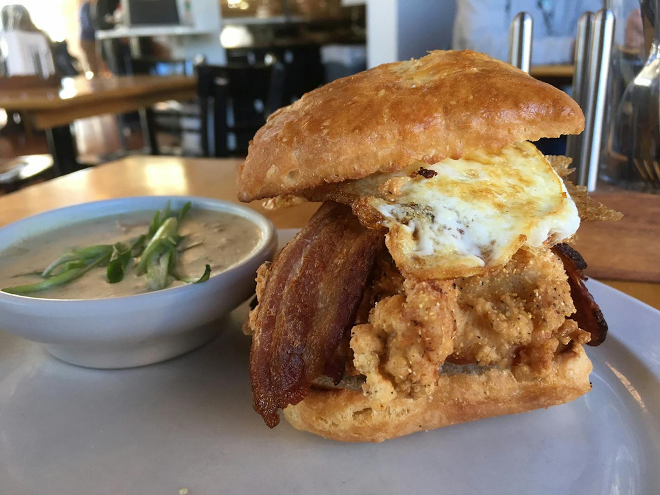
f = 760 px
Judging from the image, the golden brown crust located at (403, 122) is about 98 millimetres long.
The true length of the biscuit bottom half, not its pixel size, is 95 millimetres.
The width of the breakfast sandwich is 115 millimetres.
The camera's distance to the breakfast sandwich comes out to 216 millimetres.
